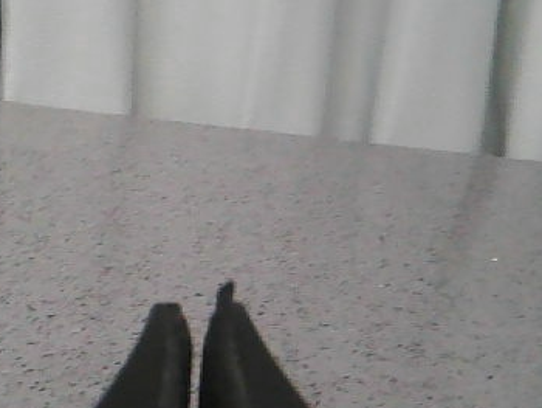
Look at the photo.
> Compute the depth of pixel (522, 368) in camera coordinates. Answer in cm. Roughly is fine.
36
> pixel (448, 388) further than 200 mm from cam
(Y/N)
Y
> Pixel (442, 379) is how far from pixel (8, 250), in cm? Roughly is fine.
22
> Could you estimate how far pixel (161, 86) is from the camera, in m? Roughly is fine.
0.64
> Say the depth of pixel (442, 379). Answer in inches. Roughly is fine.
14
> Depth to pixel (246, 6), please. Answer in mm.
596
